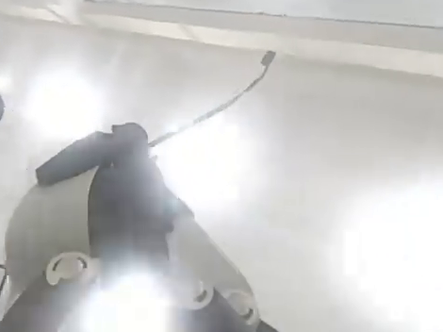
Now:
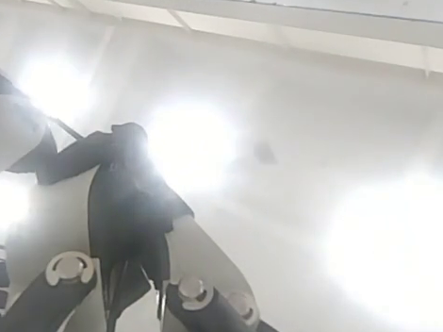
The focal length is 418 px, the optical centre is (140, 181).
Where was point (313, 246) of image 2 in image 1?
[329, 257]
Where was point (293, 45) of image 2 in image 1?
[303, 55]
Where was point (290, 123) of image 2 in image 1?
[303, 132]
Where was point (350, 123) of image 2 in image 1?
[363, 131]
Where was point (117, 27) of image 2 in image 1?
[128, 42]
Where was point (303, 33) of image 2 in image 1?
[313, 43]
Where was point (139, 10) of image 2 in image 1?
[149, 25]
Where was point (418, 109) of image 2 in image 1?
[434, 116]
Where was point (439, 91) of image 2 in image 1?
out of view
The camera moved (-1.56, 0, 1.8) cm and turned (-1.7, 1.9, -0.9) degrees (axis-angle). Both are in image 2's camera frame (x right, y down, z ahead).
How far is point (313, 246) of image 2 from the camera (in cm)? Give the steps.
Same point in image 1: (329, 257)
Lens distortion: small
Without the rotation = (329, 257) rotated by (1.7, -1.9, 0.9) degrees = (311, 246)
Disparity in x = 311 - 313 = -2 px, too small to triangulate
Depth: about 453.2 cm
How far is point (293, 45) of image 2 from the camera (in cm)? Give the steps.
Same point in image 1: (303, 55)
Lens distortion: small
Without the rotation = (303, 55) rotated by (1.7, -1.9, 0.9) degrees = (291, 45)
Disparity in x = 291 - 293 = -2 px, too small to triangulate
Depth: about 448.5 cm
